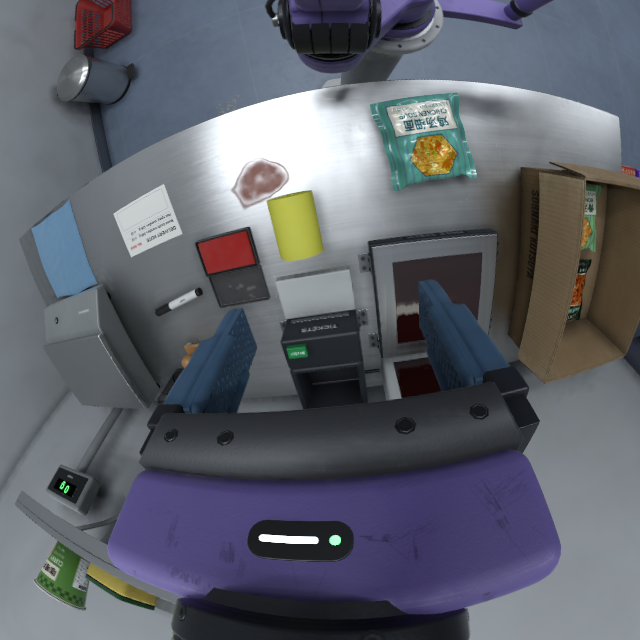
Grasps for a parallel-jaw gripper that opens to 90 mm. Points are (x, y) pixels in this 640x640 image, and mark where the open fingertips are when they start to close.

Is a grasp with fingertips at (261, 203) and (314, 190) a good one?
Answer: No

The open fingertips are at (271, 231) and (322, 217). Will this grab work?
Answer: Yes

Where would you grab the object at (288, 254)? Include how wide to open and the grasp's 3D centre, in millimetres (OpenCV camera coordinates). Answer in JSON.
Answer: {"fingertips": [[269, 230], [324, 219]], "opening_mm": 90, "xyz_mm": [-37, -148, 423]}

